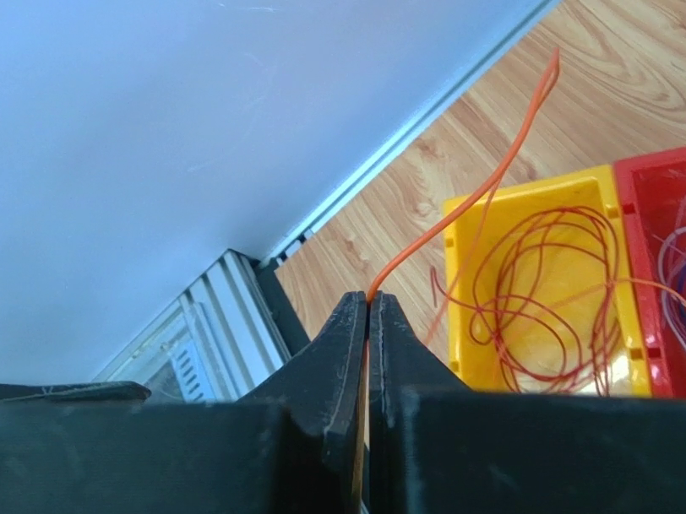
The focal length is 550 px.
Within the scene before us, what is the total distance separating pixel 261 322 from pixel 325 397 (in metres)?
0.511

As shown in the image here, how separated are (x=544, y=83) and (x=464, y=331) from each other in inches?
9.45

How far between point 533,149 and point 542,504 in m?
0.470

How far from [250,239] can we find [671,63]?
44.8cm

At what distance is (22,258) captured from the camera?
51.7cm

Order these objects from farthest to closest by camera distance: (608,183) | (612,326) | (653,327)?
1. (612,326)
2. (608,183)
3. (653,327)

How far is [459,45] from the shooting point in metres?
0.550

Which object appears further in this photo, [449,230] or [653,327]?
[449,230]

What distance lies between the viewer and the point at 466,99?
1.678ft

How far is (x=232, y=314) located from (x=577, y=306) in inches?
14.07

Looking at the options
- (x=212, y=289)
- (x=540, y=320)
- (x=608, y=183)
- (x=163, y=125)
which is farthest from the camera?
(x=212, y=289)

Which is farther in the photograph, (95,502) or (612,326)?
(612,326)

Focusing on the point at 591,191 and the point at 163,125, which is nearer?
the point at 591,191

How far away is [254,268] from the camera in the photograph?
0.654 meters

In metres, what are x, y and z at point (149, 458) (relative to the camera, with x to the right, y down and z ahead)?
(-0.011, 0.012, 0.033)

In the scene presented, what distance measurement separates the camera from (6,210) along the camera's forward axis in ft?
1.548

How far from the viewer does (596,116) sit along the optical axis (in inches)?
17.20

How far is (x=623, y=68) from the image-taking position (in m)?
0.434

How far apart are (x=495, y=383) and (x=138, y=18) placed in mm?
380

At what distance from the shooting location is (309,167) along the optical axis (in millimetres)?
589

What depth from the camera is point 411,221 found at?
51.1 cm

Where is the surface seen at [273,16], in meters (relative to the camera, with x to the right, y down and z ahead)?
(-0.056, -0.197, 0.441)

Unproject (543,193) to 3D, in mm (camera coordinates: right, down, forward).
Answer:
(140, -44, 373)
